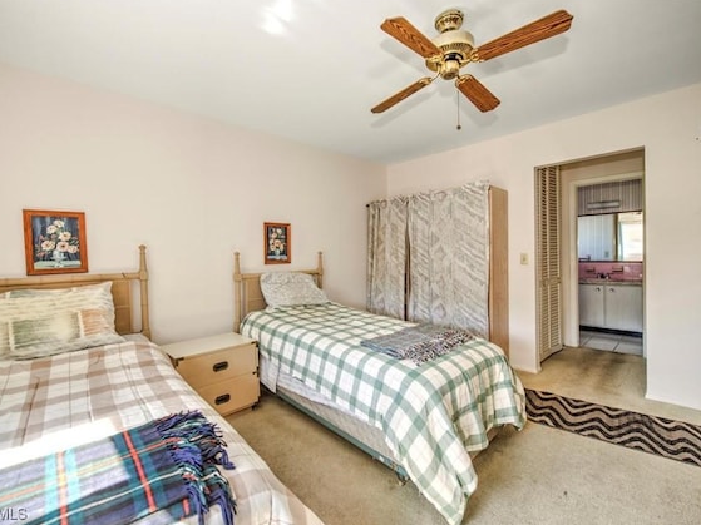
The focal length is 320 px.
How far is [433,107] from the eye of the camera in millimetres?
2746

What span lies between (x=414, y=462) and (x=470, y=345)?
0.86m

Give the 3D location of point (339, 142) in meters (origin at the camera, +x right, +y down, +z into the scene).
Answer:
(-0.13, -1.34, 3.59)

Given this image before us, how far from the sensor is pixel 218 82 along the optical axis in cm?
229

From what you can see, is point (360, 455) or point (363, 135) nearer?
point (360, 455)

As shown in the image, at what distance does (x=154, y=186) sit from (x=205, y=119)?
0.78m

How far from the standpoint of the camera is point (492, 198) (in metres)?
3.23

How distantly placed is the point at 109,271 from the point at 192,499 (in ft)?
7.24

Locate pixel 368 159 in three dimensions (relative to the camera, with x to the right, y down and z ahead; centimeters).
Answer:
(23, -137, 431)

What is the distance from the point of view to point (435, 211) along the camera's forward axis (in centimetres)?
360

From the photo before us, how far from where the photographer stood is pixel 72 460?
87 cm

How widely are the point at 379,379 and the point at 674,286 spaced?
8.50 ft

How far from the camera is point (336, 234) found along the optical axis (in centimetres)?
402

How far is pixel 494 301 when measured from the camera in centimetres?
327

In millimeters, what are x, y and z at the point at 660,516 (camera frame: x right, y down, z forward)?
(1460, 1202, 1573)

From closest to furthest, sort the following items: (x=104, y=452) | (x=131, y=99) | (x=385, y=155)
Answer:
(x=104, y=452), (x=131, y=99), (x=385, y=155)

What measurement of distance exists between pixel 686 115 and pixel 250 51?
3241 mm

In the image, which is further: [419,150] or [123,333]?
[419,150]

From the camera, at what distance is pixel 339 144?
145 inches

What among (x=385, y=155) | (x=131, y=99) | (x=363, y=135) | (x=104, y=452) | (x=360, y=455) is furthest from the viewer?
(x=385, y=155)

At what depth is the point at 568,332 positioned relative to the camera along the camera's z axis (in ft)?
14.3

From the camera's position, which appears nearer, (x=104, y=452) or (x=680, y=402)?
(x=104, y=452)

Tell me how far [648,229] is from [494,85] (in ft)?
5.76
